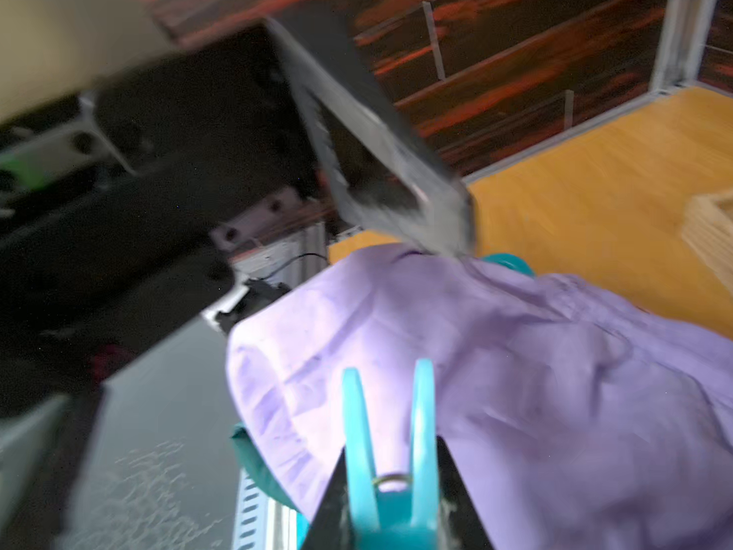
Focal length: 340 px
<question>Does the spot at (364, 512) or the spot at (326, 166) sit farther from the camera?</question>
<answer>The spot at (326, 166).</answer>
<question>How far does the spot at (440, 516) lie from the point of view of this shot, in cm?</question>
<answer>Approximately 6.9cm.</answer>
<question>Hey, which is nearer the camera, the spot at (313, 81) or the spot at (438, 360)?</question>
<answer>The spot at (313, 81).</answer>
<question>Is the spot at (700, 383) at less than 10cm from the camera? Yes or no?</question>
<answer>No.</answer>
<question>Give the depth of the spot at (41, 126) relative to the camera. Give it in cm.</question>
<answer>Approximately 8.4cm.</answer>
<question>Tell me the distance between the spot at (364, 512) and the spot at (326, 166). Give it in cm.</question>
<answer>Approximately 9.7cm.</answer>
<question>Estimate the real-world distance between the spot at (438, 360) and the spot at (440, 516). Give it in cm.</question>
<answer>Approximately 12.9cm.</answer>
